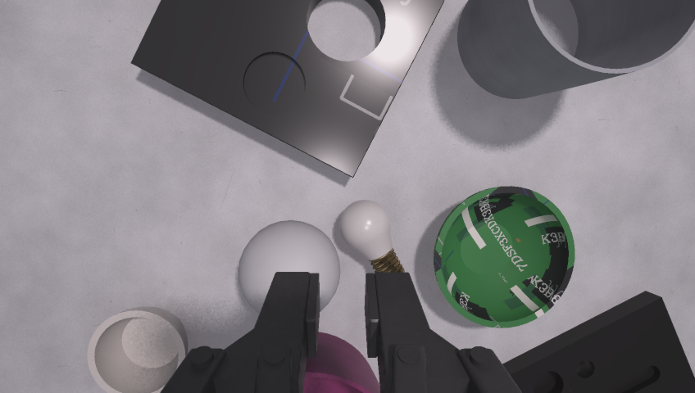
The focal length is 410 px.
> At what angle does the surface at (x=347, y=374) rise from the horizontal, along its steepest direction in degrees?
86
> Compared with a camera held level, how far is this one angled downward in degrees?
84
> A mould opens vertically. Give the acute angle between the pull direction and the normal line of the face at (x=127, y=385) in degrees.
79
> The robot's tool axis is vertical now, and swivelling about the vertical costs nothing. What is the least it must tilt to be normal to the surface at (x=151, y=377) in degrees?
72
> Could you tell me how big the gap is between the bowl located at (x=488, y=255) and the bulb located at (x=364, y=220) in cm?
1.8
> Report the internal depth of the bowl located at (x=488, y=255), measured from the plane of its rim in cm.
2.7
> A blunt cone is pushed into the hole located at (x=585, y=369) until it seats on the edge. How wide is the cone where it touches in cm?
1.2
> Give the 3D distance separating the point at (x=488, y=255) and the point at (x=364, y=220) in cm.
9.2
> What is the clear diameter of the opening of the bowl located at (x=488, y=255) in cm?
7.7
